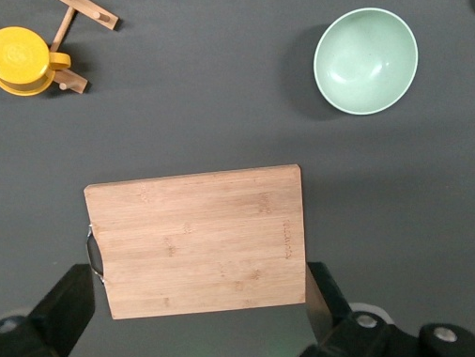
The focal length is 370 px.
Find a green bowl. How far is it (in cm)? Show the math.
Location: (367, 53)
Edges: (330, 26), (401, 96)
Apparent size = √((401 - 330)² + (96 - 26)²) = 100 px
Real size ≈ 13.3 cm
Distance = focal length × real size / apparent size = 370 × 13.3 / 100 = 49.2 cm
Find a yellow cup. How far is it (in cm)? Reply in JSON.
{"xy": [23, 67], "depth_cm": 41.9}
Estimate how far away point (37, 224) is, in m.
0.583
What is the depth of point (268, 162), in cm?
55.7
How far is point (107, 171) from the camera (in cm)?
56.1
